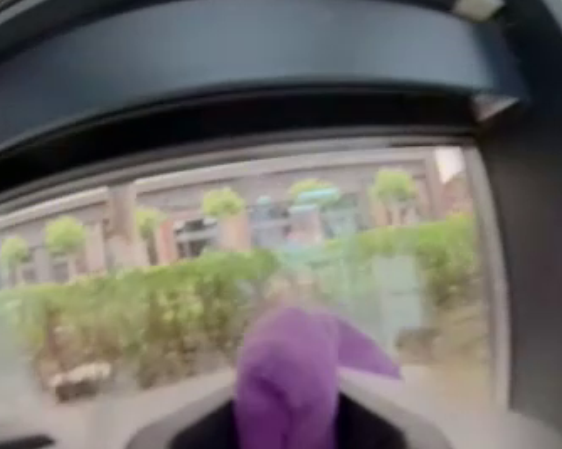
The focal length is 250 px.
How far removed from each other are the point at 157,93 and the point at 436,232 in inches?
7.81

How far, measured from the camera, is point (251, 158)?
6.43 inches

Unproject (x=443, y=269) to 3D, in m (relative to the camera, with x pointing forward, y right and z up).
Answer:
(0.176, 0.128, -0.034)

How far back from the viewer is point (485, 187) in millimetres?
161

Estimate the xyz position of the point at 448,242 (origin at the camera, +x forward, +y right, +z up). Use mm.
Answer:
(177, 132, -13)

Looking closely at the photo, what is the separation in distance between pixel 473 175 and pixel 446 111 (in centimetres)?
5.7

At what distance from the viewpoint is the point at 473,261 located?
6.92 inches

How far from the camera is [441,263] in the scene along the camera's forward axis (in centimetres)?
17.6

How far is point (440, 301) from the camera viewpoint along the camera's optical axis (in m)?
0.175

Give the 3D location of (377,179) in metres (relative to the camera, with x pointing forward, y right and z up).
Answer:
(0.175, 0.069, 0.033)

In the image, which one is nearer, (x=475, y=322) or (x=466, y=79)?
(x=466, y=79)

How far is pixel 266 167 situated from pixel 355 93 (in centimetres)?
7.3

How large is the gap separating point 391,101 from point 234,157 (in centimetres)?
10.1

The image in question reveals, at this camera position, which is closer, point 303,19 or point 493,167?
point 303,19

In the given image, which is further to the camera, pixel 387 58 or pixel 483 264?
pixel 483 264

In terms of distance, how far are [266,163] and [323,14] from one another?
0.309 feet

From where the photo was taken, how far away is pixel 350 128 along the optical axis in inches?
5.95

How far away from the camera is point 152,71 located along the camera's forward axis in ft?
0.286

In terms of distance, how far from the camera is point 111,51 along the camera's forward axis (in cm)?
8.6

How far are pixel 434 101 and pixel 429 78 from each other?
0.159 ft

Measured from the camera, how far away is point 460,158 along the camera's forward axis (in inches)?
6.77
